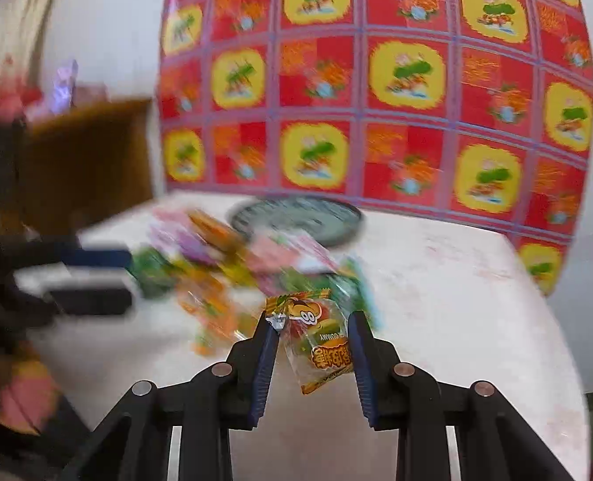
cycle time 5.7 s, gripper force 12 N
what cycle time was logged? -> The logged cycle time was 5.7 s.
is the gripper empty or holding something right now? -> holding something
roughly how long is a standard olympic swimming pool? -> An Olympic swimming pool is 50 metres long.
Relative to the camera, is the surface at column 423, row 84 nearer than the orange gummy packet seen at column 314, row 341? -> No
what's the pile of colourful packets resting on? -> a white tabletop
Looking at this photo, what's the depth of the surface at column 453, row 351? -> 150 mm
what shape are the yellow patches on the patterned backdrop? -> rounded squares
